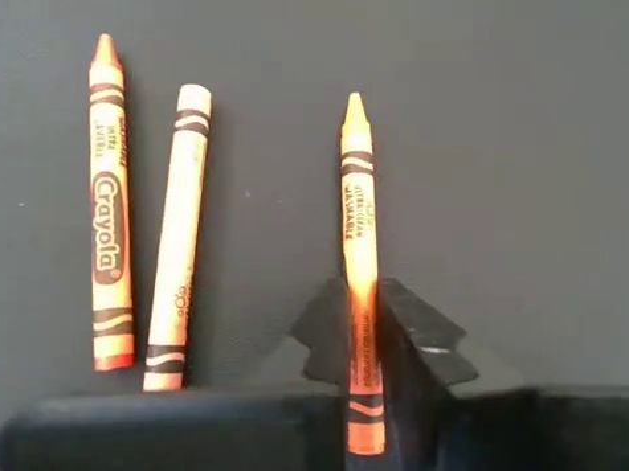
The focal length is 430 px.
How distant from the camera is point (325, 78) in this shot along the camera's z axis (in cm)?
12.3

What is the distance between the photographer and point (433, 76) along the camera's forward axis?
124 millimetres

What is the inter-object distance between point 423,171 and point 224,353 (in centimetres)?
7.1

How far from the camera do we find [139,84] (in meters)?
0.121

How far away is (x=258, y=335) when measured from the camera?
0.107m

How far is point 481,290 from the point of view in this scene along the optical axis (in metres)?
0.111

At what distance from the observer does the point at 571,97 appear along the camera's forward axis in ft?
0.407

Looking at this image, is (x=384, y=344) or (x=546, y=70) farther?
(x=546, y=70)

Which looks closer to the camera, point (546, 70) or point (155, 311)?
point (155, 311)

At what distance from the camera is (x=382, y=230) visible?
11.4 cm

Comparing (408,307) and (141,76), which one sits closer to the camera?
(408,307)

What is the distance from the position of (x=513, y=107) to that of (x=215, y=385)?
111 mm

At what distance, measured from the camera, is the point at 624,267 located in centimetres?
11.3

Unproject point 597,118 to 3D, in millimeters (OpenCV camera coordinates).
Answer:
(83, -34, 123)

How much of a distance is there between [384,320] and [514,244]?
0.157 feet

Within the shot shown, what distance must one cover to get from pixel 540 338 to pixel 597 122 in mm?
65

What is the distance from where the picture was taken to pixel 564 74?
0.413 feet

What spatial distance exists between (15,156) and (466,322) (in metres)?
0.126

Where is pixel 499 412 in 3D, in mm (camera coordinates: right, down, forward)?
(19, 18, 42)

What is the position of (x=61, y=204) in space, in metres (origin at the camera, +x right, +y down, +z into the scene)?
(-0.066, -0.008, 0.113)
